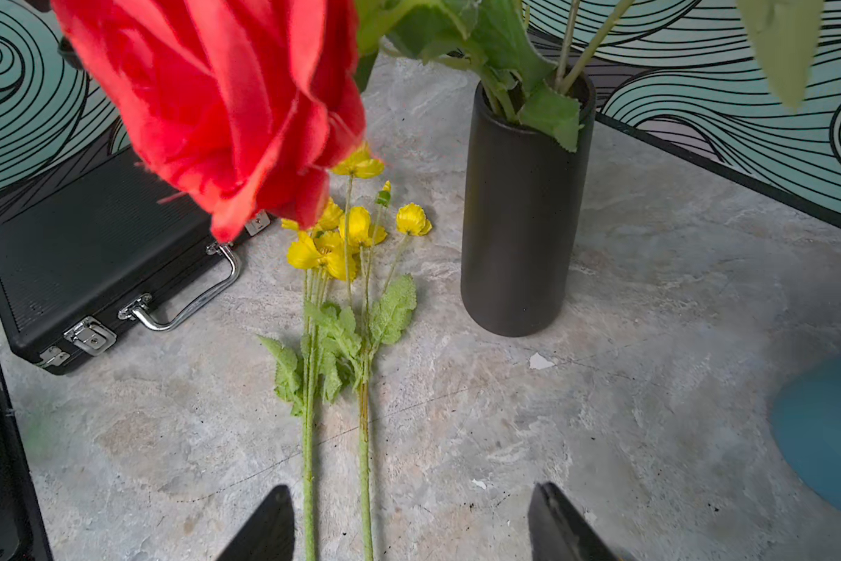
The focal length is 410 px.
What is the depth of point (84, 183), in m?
0.496
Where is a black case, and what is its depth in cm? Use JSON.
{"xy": [115, 240], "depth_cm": 43.5}
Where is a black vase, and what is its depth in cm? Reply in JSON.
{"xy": [525, 177], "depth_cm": 25.8}
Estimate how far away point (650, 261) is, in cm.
42.5
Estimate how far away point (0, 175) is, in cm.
51.9
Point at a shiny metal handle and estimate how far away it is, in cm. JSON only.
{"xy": [135, 311], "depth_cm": 42.5}
